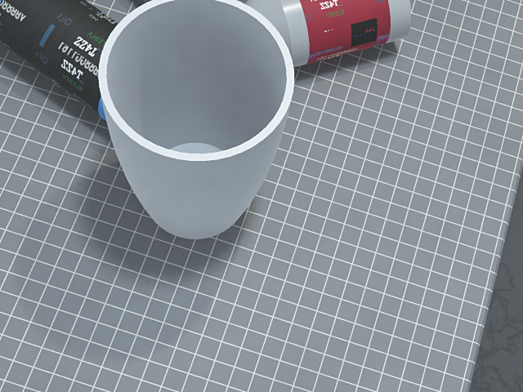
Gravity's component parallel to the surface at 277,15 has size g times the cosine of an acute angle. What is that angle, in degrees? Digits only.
51
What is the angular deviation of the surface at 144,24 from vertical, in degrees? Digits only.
1
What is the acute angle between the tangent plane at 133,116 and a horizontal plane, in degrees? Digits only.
83
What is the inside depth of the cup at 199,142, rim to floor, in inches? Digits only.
5.6
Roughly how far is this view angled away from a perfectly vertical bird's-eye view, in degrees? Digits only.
24
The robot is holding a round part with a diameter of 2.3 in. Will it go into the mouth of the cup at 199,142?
Yes
